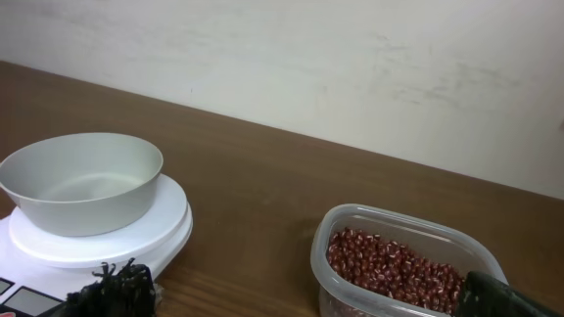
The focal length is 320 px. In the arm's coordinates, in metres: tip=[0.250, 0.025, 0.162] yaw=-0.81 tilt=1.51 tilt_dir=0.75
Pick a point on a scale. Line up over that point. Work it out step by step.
Scale: pixel (49, 261)
Spot straight below the gripper: below the image
Error right in the image ≈ -0.183 m
Error up in the image ≈ 0.112 m
Image right, in the arm's axes = (cos(yaw), sin(yaw)) = (cos(-0.81), sin(-0.81)) = (0.689, -0.724)
Image up, in the arm's axes = (-sin(yaw), cos(yaw)) = (0.724, 0.689)
Move = error right × image right + error up × image up = -0.183 × (0.689, -0.724) + 0.112 × (0.724, 0.689) = (-0.045, 0.210) m
Target = tip + move = (0.250, 0.025) + (-0.045, 0.210) = (0.205, 0.235) m
Length of the move = √((-0.045)² + 0.210²) = 0.215 m
Lined up to begin with (within 0.02 m)? 0.215 ≥ 0.02, so no
